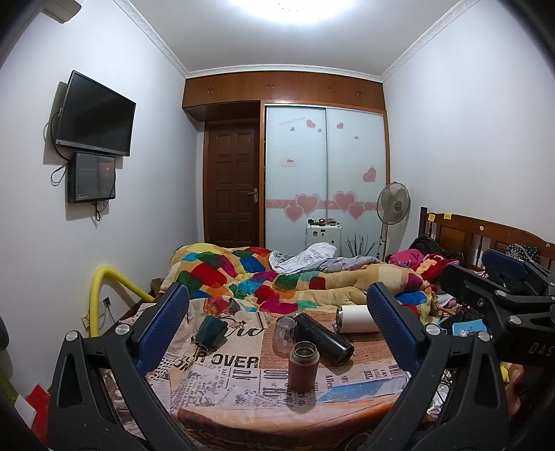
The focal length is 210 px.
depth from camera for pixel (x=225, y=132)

Roughly 290.3 centimeters from the viewpoint.

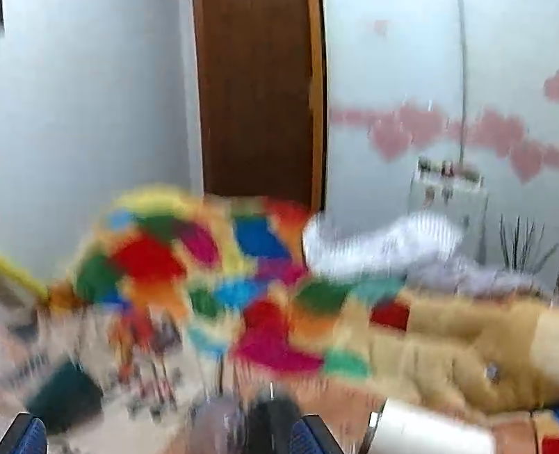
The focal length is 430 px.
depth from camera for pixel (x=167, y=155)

Roughly 277.8 centimeters from the viewpoint.

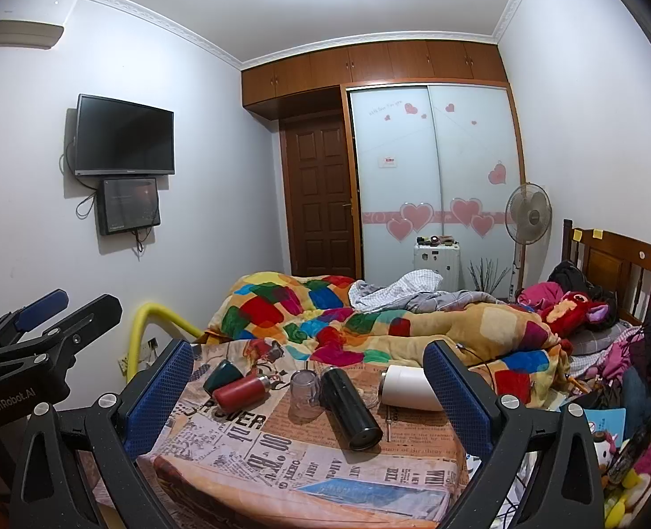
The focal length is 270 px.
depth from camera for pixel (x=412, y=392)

Roughly 45.6 centimeters from the viewpoint.

